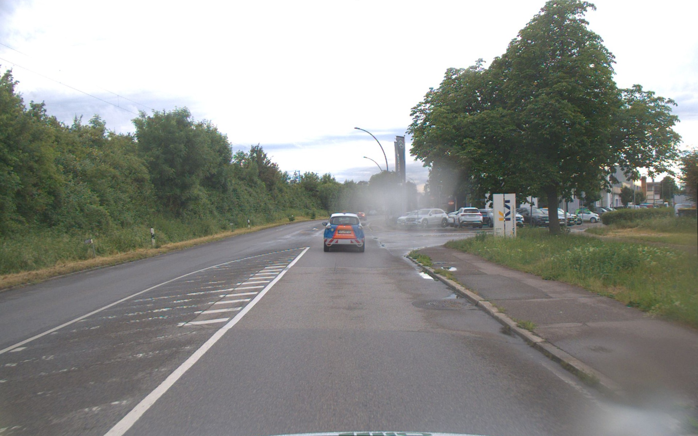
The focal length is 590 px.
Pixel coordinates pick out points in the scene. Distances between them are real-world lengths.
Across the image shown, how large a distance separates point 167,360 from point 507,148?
938 inches

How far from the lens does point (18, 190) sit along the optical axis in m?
21.9

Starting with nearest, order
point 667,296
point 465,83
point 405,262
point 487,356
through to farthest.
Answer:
point 487,356, point 667,296, point 405,262, point 465,83

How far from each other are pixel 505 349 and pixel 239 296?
5.57 meters

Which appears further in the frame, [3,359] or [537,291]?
[537,291]

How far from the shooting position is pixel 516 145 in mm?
25788

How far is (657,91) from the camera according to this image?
27.1m

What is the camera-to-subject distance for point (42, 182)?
25.3 meters

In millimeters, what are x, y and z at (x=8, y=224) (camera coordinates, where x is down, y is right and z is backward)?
(360, -12810, -21742)

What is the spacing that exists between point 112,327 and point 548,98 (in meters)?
20.9

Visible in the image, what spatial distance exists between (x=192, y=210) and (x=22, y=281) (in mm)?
30968

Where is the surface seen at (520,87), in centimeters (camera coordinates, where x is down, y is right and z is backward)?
(-530, 726, -2568)

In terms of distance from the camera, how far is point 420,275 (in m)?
14.7

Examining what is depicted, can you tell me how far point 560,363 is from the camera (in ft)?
20.6

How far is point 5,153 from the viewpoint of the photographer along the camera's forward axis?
23.1 m

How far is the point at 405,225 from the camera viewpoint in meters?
51.5

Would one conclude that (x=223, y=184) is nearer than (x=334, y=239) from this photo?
No

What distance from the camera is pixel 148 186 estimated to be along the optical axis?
3823 centimetres

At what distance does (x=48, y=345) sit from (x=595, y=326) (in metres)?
6.88

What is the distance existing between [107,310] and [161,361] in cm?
409

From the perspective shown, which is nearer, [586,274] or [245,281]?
[586,274]

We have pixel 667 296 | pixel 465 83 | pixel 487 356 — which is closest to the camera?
pixel 487 356

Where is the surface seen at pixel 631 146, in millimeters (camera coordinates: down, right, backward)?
(-2831, 12179, -25857)
